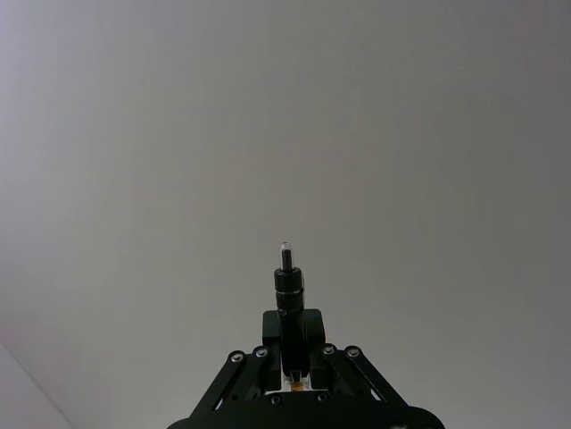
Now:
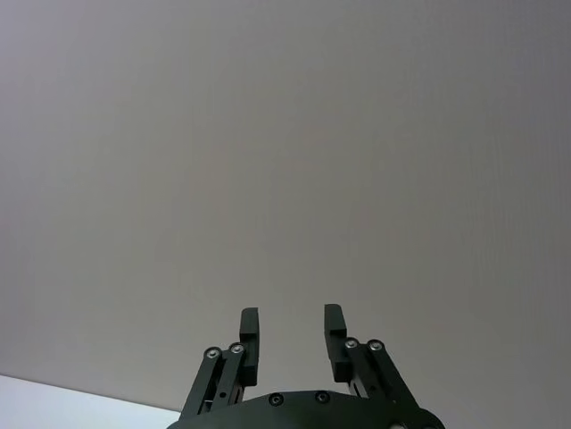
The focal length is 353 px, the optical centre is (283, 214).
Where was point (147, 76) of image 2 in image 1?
[139, 170]
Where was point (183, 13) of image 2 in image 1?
[148, 111]
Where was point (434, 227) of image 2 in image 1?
[421, 223]
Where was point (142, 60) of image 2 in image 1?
[130, 158]
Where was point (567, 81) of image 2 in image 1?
[481, 61]
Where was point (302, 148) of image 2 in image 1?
[281, 190]
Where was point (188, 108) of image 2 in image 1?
[179, 185]
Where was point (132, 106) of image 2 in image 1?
[136, 198]
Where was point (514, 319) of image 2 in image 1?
[532, 286]
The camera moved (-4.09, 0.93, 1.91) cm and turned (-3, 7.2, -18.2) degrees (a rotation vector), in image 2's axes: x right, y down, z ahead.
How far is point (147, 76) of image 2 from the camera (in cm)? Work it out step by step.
In image 1: (139, 170)
Lens distortion: small
Without the rotation = (139, 170) rotated by (3, -7.2, 18.2) degrees = (109, 95)
Disparity in x = 109 - 147 = -38 px
Pixels from centre = 109 - 283 = -174 px
Depth = (focal length × move right - pixels from centre × move ahead) / disparity = (353 × (-4.09) - (-174) × 1.91) / (-38) = (-1443.77 - (-332.34)) / (-38) = -1111.43 / (-38) = 29.2 cm
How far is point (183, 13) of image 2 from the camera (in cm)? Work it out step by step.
In image 1: (148, 111)
Lens distortion: small
Without the rotation = (148, 111) rotated by (3, -7.2, 18.2) degrees = (138, 37)
Disparity in x = 138 - 183 = -45 px
Pixels from centre = 138 - 283 = -145 px
Depth = (focal length × move right - pixels from centre × move ahead) / disparity = (353 × (-4.09) - (-145) × 1.91) / (-45) = (-1443.77 - (-276.95)) / (-45) = -1166.82 / (-45) = 25.9 cm
